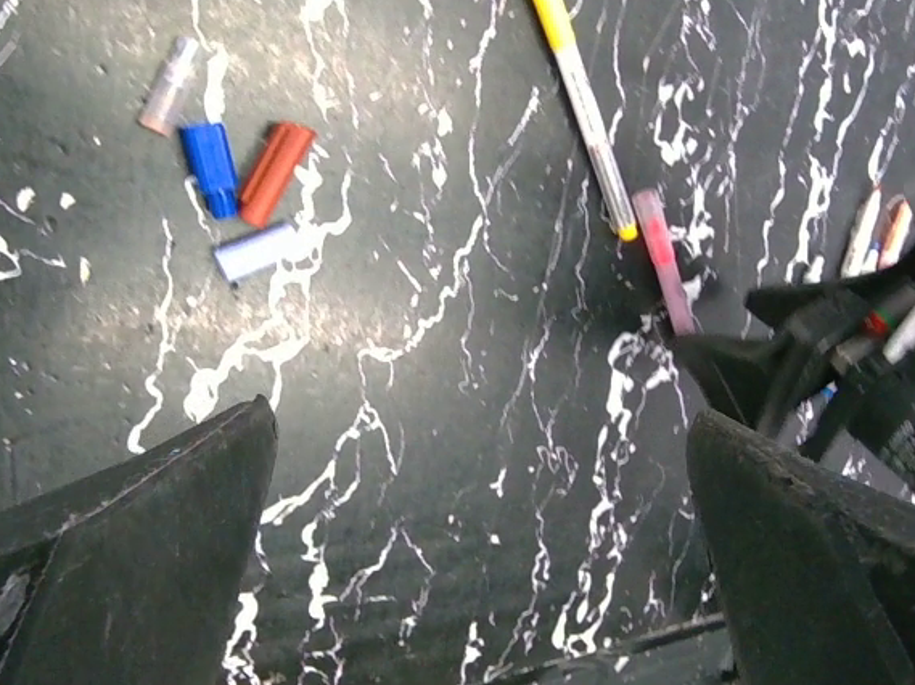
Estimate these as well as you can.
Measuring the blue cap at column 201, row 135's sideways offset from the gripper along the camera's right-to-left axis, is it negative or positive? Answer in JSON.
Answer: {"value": "positive"}
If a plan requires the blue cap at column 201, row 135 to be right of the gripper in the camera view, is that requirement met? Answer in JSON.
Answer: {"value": "no"}
